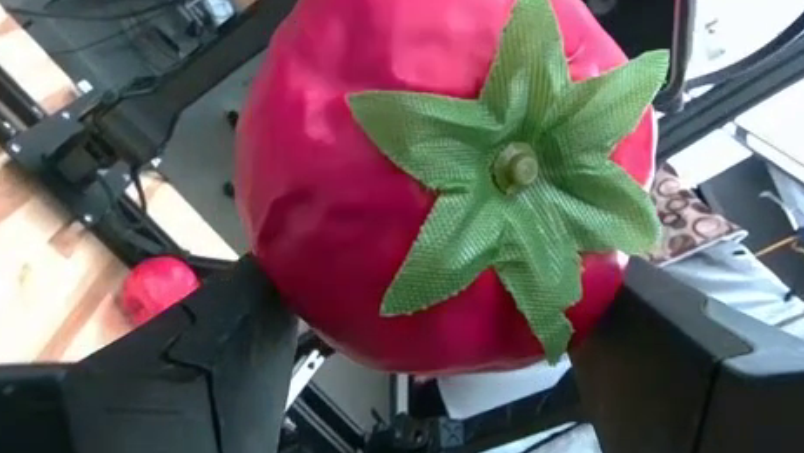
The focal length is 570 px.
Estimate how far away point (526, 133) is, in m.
0.075
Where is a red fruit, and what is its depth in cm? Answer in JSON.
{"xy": [160, 281], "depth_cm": 62.2}
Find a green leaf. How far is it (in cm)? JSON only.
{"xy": [430, 129], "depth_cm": 7.2}
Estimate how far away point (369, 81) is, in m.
0.075
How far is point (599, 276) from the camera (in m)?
0.079
